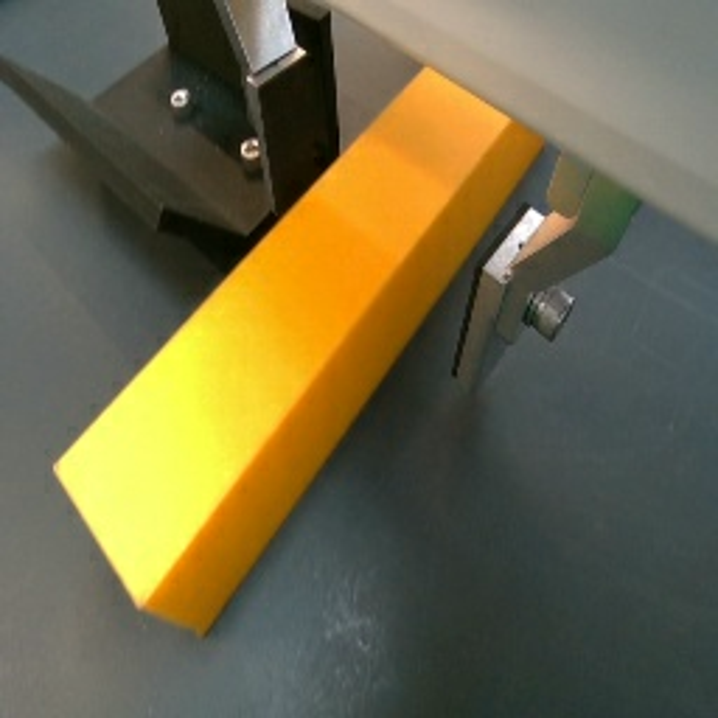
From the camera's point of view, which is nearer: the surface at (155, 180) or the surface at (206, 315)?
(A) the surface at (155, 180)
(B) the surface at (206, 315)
B
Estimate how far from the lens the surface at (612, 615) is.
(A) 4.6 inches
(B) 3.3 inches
A
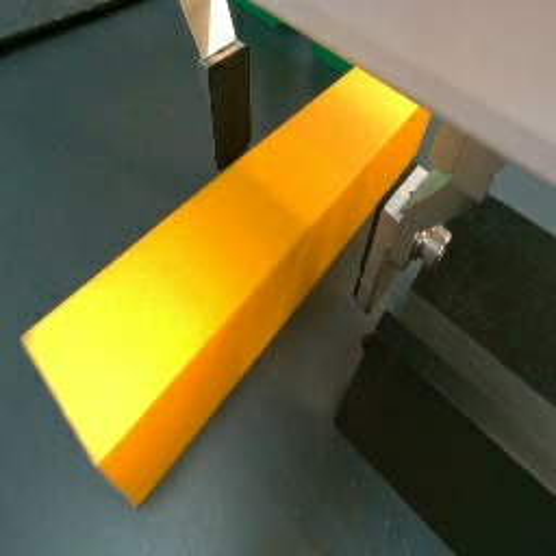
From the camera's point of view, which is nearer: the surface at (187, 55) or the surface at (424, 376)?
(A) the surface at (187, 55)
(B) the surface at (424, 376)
B
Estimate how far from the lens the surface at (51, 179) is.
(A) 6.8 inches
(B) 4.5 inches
A
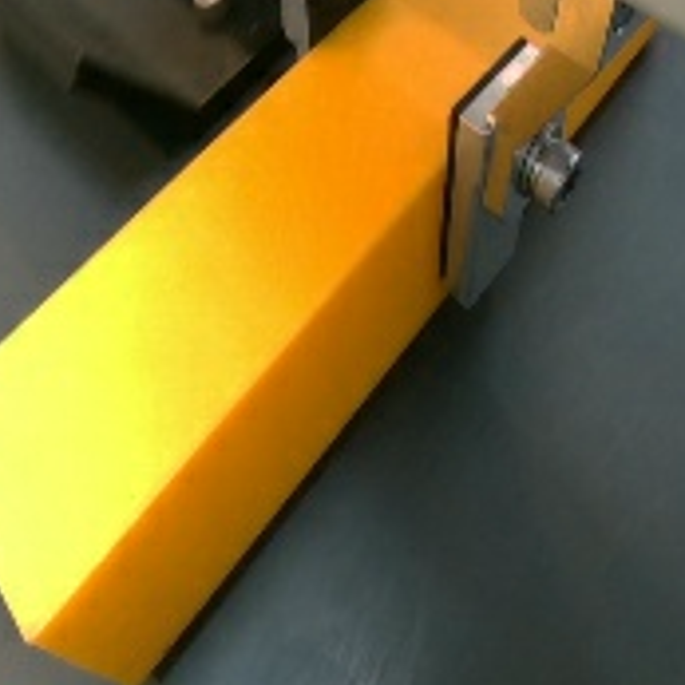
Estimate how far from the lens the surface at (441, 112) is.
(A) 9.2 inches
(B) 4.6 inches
B
